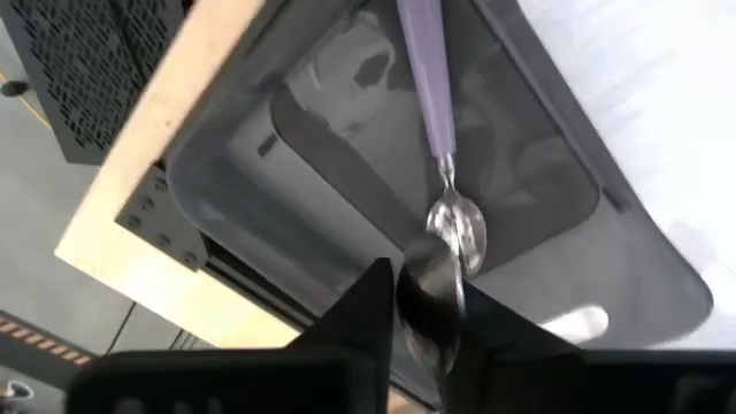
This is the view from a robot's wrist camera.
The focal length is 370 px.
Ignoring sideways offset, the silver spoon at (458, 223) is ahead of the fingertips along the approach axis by 12.4 cm.
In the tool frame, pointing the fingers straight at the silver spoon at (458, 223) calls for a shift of 4.5 cm to the right and 3.3 cm down.
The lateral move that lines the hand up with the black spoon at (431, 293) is 0.4 cm to the right.
